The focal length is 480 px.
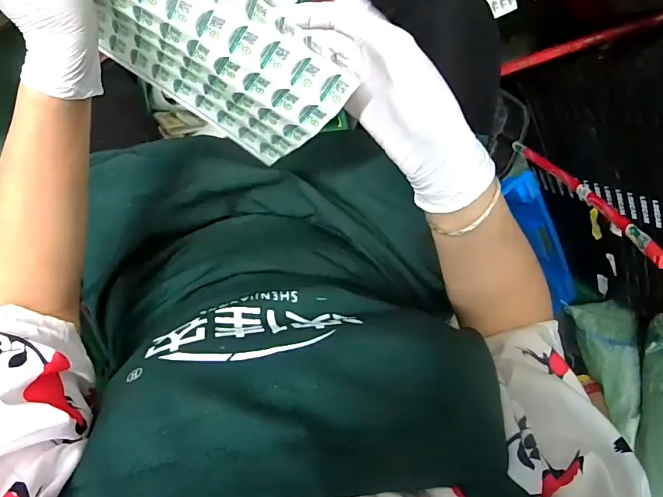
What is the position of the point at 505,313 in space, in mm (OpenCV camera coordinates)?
(139, 52, 357)

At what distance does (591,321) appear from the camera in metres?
1.06

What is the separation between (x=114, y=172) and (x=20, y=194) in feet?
0.85

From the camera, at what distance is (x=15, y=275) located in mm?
279

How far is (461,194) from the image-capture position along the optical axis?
31.6 cm

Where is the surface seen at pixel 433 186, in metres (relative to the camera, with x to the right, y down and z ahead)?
(0.070, -0.039, 0.319)

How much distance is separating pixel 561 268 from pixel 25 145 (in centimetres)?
111.6

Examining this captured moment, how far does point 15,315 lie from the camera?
0.922ft

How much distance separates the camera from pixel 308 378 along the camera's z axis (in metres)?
0.26

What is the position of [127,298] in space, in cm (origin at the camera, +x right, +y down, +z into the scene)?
(-21.9, 5.9, 49.0)

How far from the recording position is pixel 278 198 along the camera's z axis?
49.9 cm

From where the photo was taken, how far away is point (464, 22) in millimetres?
441

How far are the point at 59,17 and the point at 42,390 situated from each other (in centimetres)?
22.4

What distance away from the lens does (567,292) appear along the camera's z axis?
1.11m

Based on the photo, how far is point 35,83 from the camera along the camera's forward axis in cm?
24.0
